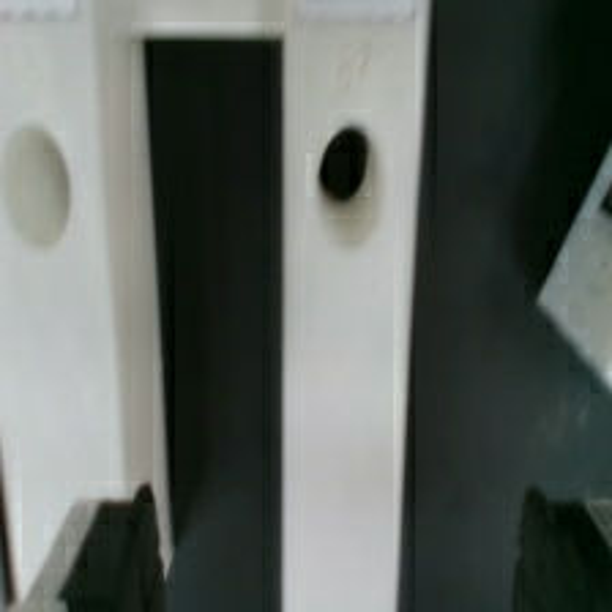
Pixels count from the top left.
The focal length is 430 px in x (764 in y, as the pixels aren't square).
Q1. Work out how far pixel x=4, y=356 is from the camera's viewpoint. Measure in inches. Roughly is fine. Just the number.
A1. 4

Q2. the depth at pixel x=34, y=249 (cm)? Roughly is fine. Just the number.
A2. 10

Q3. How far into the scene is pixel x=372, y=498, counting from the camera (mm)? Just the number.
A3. 111

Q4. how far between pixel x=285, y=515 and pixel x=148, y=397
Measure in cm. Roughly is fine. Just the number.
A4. 5

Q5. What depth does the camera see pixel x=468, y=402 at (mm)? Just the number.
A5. 140

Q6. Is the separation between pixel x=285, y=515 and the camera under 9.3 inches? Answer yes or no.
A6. Yes

